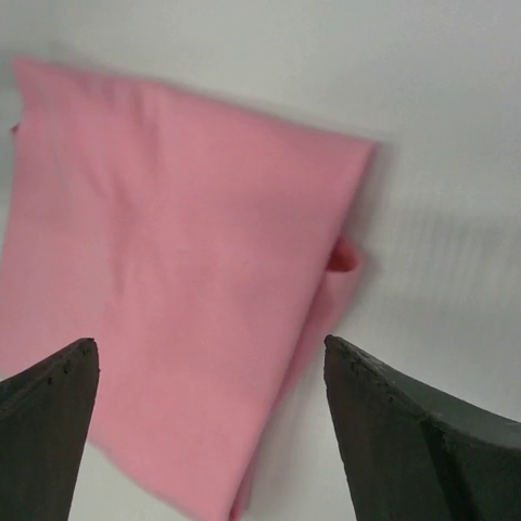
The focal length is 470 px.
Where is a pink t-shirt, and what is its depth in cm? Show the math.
Pixel: (169, 271)
Edges: (108, 455), (208, 97)
Size in the image = √((208 − 108)² + (455 − 97)²) = 372 px
Physical size ≈ 22.3 cm
Depth = focal length × physical size ÷ size in the image = 470 × 22.3 ÷ 372 = 28.2 cm
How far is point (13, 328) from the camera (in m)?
0.345
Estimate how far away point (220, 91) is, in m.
0.239
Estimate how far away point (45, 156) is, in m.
0.308
